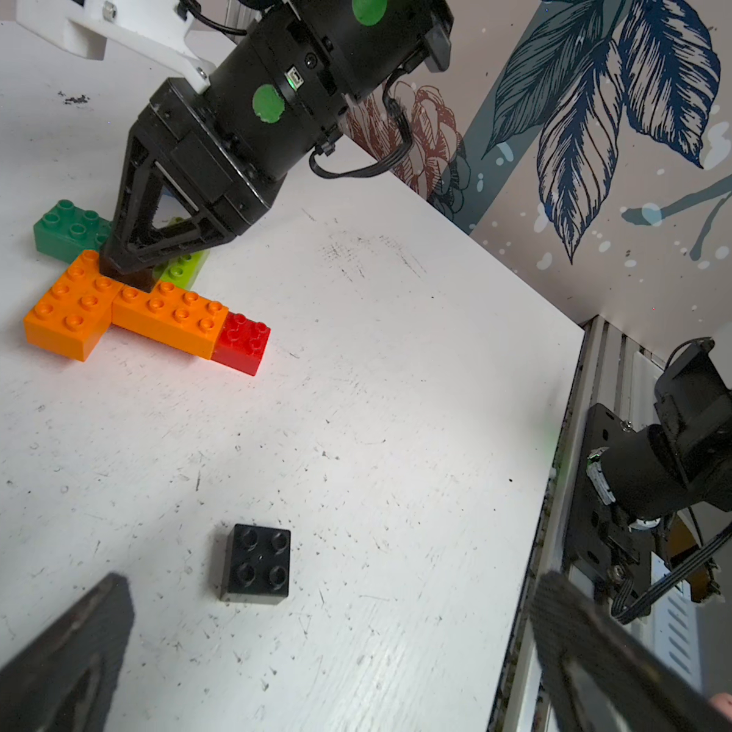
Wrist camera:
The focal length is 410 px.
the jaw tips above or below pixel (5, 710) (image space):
above
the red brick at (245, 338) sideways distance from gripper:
6 centimetres left
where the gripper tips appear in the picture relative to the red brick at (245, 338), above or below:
below
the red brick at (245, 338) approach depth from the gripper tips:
19 centimetres
